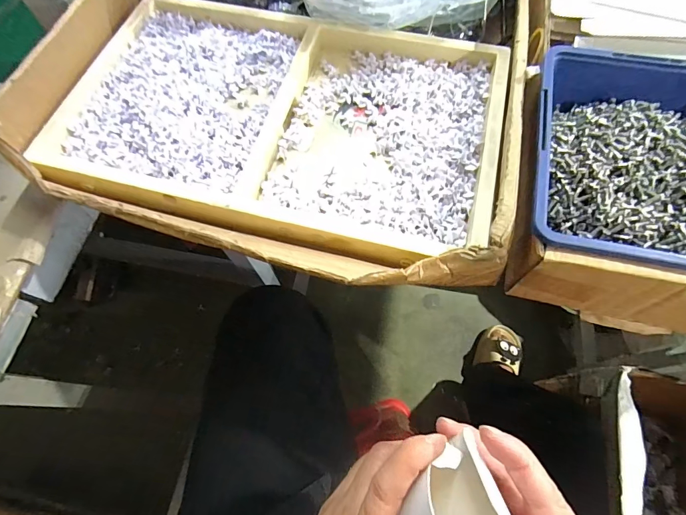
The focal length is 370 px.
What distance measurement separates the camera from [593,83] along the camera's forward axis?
0.816 ft

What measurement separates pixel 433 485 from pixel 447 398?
2.458 ft

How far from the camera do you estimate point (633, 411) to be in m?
0.556

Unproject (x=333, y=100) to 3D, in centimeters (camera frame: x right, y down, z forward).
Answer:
(-0.8, -12.8, 30.0)

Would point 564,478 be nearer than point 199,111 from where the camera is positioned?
No

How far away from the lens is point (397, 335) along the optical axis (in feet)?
3.224

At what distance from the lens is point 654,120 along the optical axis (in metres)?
0.228

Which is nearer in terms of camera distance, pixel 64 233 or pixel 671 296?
pixel 671 296

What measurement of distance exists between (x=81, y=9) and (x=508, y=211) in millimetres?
340

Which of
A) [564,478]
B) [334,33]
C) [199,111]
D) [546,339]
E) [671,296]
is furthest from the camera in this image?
[546,339]

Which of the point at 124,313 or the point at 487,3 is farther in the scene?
the point at 124,313

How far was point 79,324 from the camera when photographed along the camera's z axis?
99.6cm

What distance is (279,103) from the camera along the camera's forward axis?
0.282 metres

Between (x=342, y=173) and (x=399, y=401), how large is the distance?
76.6cm

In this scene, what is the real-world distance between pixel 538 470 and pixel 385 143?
0.220 meters

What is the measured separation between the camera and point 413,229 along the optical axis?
0.825ft

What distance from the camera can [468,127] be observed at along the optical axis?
0.276 metres

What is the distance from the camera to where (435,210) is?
254 mm

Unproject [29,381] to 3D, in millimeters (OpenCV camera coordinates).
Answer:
(-310, 122, 369)

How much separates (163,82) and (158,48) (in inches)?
1.68

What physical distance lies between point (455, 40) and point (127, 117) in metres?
0.264

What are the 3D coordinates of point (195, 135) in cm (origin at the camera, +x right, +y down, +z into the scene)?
(-10.9, -9.0, 27.2)

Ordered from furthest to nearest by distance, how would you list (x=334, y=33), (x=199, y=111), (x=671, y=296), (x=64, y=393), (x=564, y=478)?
1. (x=564, y=478)
2. (x=64, y=393)
3. (x=334, y=33)
4. (x=199, y=111)
5. (x=671, y=296)
